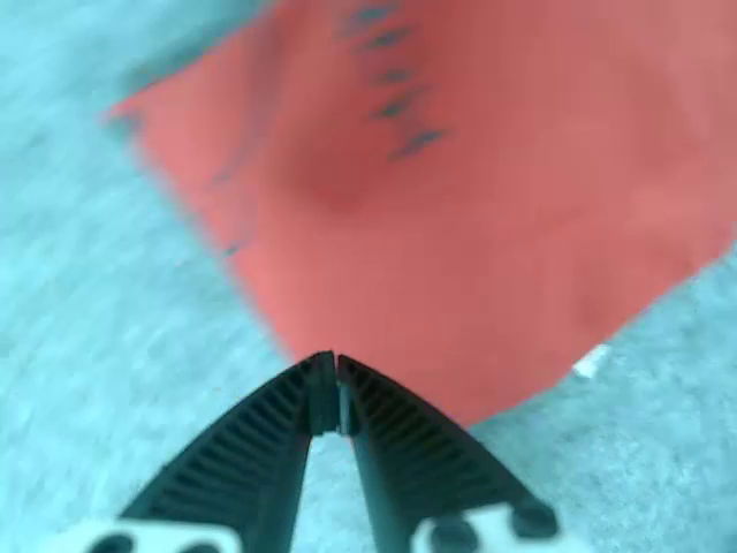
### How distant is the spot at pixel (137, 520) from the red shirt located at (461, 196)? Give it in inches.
5.5

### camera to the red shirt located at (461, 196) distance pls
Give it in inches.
7.2

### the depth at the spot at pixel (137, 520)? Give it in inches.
3.1

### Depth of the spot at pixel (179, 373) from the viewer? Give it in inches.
8.1

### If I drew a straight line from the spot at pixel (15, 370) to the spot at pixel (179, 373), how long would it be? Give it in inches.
2.5

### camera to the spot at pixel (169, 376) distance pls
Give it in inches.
8.2

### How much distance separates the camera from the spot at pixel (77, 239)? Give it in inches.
7.4

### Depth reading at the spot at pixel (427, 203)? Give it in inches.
7.2

